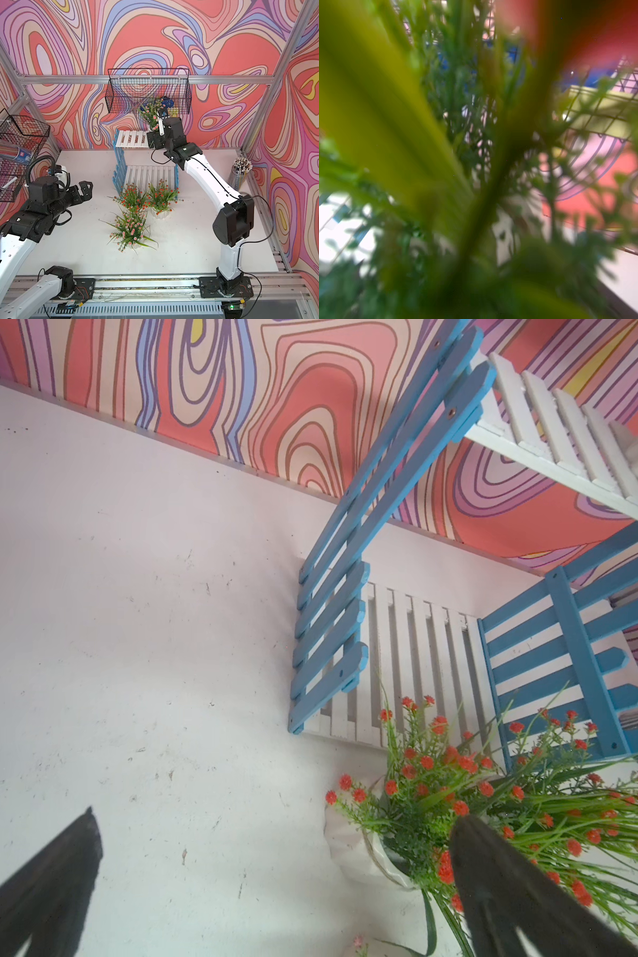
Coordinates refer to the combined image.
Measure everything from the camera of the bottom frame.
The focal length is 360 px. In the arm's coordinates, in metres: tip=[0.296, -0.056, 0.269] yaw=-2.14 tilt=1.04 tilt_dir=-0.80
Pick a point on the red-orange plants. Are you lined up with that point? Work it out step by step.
Red-orange plants: at (452, 787)
Where the gripper would land if it went straight down: (165, 849)
Offset right in the picture ≈ 0.166 m
Offset up in the picture ≈ 0.032 m
Picture right, in the arm's axes = (cos(yaw), sin(yaw)) = (cos(-2.14), sin(-2.14)) = (-0.539, -0.842)
Picture up, in the arm's axes = (-sin(yaw), cos(yaw)) = (0.842, -0.539)
Move = offset right × picture right + offset up × picture up = 0.166 × (-0.539, -0.842) + 0.032 × (0.842, -0.539) = (-0.063, -0.157) m
New position = tip + move = (0.296, -0.056) + (-0.063, -0.157) = (0.233, -0.213) m
Length of the move = √((-0.063)² + (-0.157)²) = 0.169 m
Lined up (within 0.02 m)? 0.169 ≥ 0.02, so no
